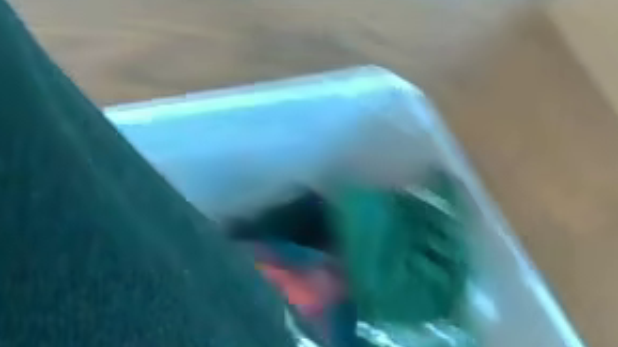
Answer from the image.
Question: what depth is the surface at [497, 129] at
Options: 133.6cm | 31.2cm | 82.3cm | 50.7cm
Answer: 82.3cm

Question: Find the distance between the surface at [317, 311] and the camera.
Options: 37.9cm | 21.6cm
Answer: 37.9cm

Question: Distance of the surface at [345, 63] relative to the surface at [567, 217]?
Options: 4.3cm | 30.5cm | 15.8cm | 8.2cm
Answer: 30.5cm

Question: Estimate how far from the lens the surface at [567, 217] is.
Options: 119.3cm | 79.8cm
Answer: 79.8cm

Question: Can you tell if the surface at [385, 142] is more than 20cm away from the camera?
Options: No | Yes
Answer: Yes

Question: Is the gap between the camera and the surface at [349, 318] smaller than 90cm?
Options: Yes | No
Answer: Yes

